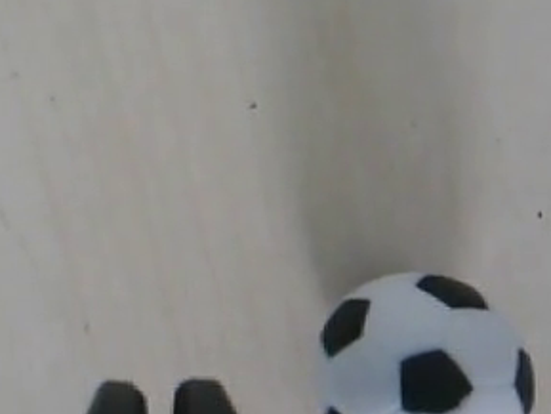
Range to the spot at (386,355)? 0.145 m
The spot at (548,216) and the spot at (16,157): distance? 0.096 m
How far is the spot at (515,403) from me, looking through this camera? 0.146 m
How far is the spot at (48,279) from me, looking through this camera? 0.170 m
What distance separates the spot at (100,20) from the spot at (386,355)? 0.076 m
